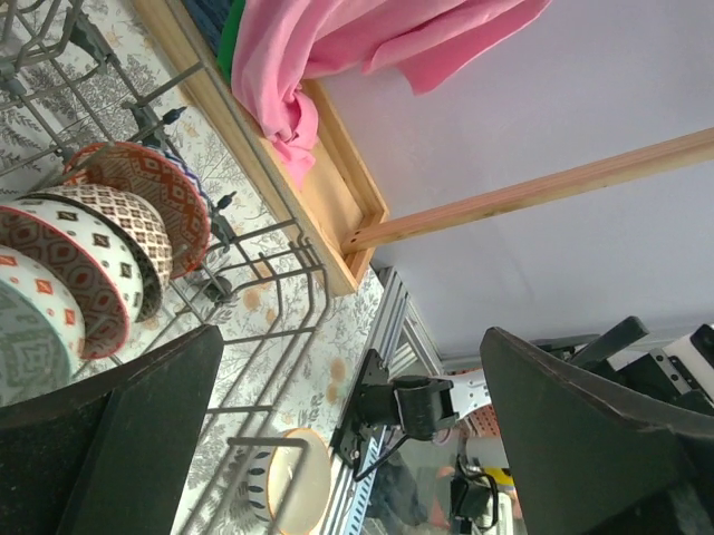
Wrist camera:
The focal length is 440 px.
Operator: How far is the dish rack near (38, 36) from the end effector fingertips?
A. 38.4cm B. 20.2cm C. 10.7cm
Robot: A
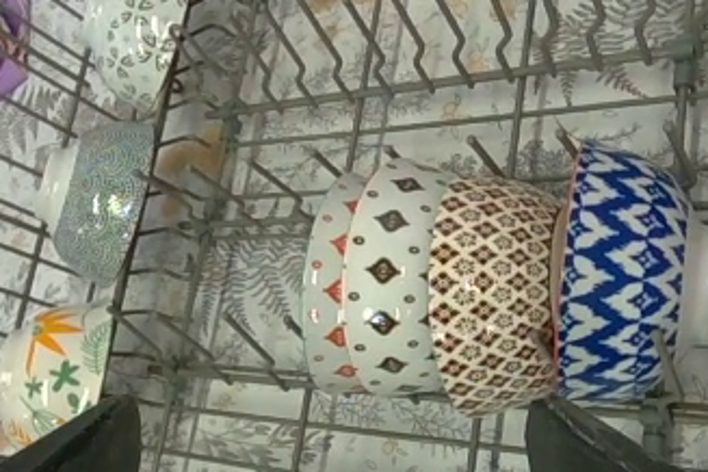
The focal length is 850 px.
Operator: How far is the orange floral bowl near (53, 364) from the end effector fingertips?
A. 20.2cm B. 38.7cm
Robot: B
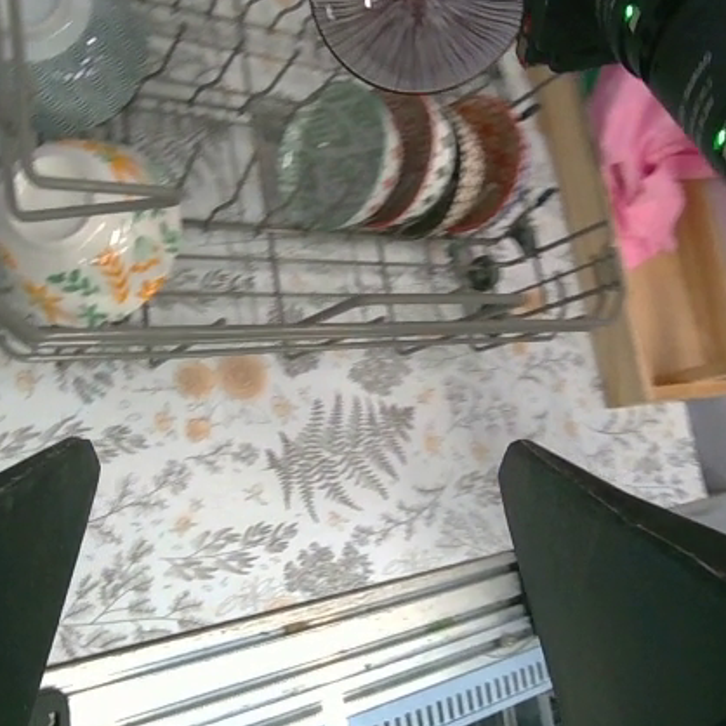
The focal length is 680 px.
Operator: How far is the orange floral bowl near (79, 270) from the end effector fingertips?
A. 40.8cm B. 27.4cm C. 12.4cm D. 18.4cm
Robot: B
